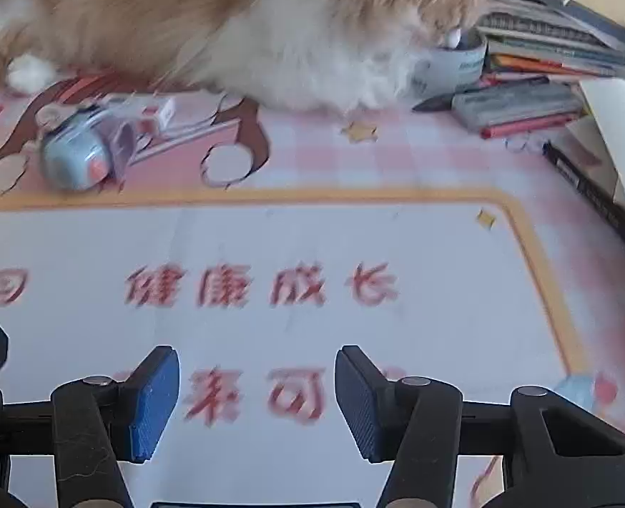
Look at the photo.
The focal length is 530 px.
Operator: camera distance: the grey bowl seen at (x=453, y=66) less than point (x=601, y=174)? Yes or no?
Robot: No.
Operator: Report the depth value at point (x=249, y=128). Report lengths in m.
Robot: Estimated at 0.363 metres.
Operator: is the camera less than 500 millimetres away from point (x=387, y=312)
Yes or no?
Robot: Yes.
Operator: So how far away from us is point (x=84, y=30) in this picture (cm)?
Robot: Roughly 38.8 centimetres.
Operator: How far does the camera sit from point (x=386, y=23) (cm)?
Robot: It's 32.6 centimetres away.
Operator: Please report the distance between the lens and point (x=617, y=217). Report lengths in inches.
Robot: It's roughly 11.8 inches from the lens.
